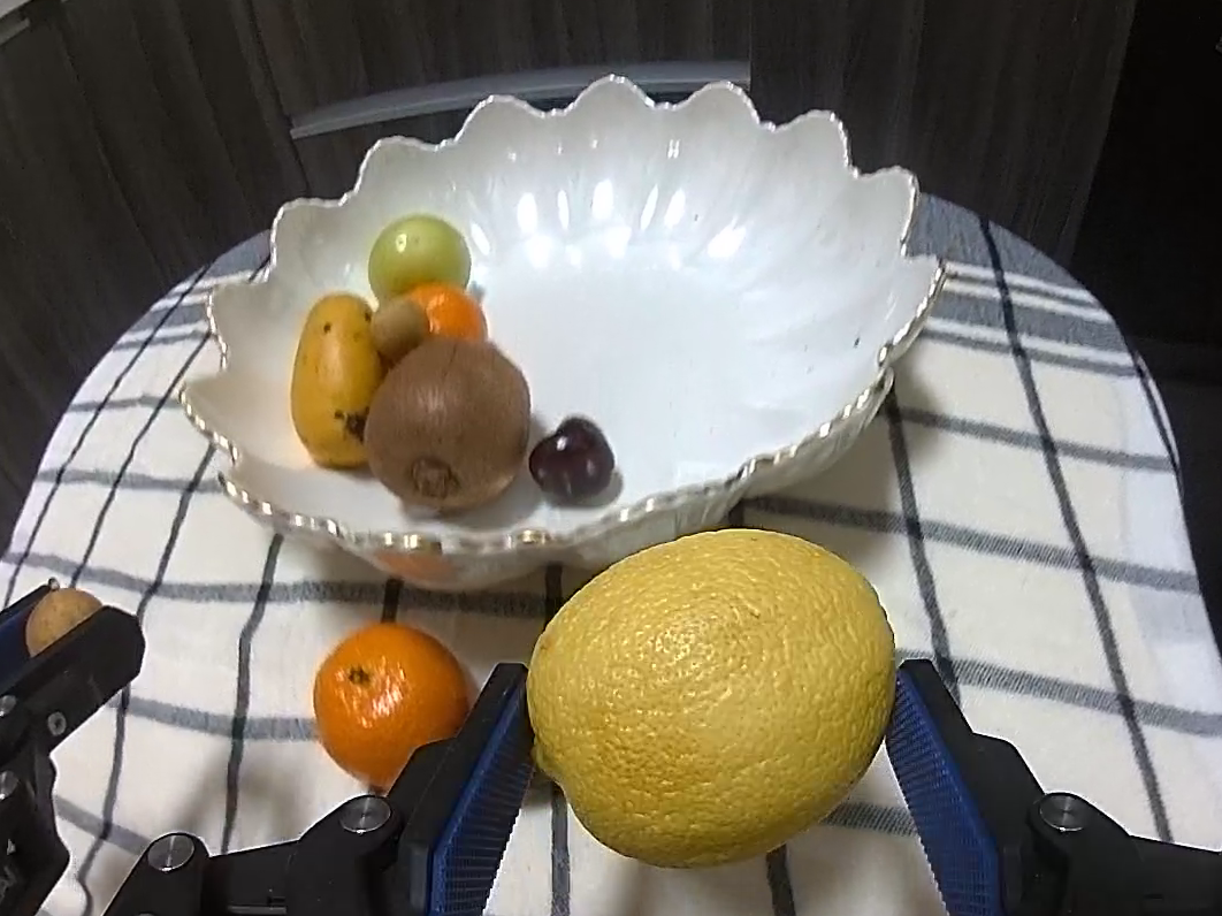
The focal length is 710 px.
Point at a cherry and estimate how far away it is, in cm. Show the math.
Pixel: (571, 457)
Opposite edges: (541, 489), (605, 440)
Size in pixels = √((605 − 541)² + (489 − 440)²) = 81 px
Physical size ≈ 2.7 cm
Depth = focal length × physical size ÷ size in pixels = 710 × 2.7 ÷ 81 = 23.7 cm
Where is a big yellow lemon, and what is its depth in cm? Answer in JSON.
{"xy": [711, 694], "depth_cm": 9.4}
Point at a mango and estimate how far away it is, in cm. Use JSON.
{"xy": [330, 379], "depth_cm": 22.1}
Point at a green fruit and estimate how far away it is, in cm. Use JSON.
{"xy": [418, 254], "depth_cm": 27.5}
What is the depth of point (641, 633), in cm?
9.9
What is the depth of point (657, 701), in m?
0.09
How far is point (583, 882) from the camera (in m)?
0.17
